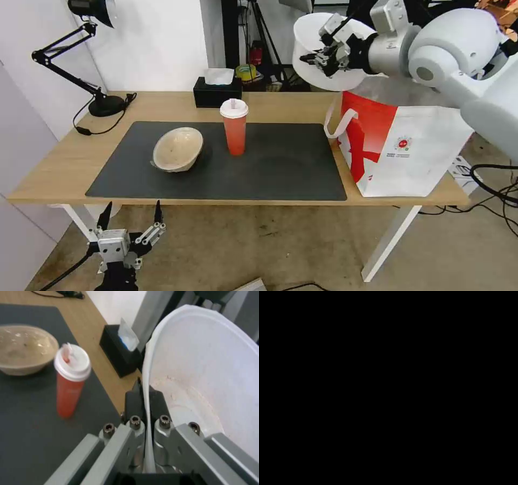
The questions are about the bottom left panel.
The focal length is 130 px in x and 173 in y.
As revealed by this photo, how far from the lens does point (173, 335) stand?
16.1 centimetres

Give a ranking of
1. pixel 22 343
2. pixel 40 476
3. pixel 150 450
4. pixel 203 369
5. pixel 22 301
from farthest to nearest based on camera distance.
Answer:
pixel 22 301
pixel 22 343
pixel 40 476
pixel 203 369
pixel 150 450

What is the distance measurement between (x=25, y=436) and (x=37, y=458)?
63 millimetres

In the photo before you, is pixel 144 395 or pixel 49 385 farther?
pixel 49 385

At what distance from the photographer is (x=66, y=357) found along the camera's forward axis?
0.318 m

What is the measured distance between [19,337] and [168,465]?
583 mm

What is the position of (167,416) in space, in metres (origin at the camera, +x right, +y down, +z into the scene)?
(0.027, 0.015, 0.094)

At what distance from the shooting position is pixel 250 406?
0.164m

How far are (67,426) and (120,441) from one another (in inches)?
16.82

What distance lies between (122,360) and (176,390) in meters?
0.455

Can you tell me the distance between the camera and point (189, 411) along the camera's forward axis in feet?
0.621

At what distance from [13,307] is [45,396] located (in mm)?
374

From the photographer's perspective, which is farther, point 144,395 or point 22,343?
point 22,343

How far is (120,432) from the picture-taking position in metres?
0.079

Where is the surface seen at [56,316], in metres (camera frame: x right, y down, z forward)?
(-0.373, -0.274, 0.666)

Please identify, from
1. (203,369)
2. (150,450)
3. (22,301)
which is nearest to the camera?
(150,450)

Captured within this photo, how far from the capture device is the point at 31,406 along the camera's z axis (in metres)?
0.419

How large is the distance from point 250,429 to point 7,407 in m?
0.564

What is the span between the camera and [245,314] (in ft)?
3.972

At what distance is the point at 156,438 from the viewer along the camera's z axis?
90 mm

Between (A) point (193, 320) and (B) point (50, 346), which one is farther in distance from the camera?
(B) point (50, 346)

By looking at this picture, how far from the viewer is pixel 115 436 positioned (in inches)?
3.00

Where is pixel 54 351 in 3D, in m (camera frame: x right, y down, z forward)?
(-0.277, -0.101, 0.481)
